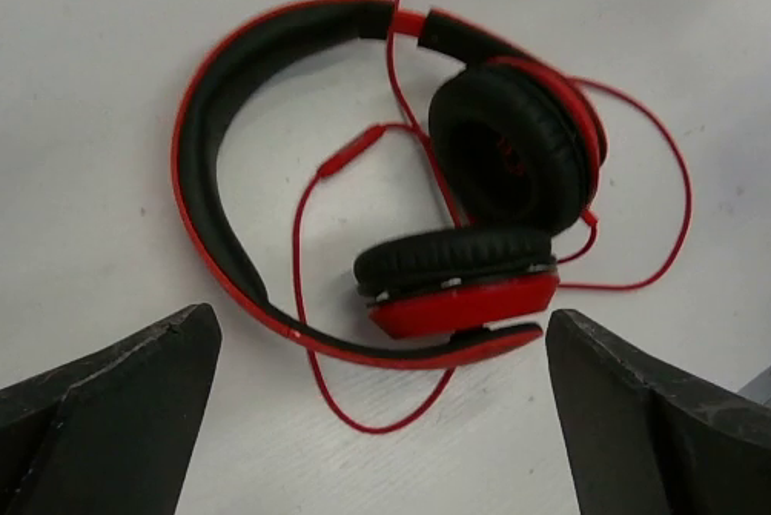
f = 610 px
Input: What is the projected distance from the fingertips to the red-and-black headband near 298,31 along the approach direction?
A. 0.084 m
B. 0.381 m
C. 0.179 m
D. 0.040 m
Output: C. 0.179 m
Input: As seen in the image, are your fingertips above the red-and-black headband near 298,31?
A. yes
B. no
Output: B. no
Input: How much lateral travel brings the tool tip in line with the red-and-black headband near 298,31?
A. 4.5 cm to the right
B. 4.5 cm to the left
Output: B. 4.5 cm to the left
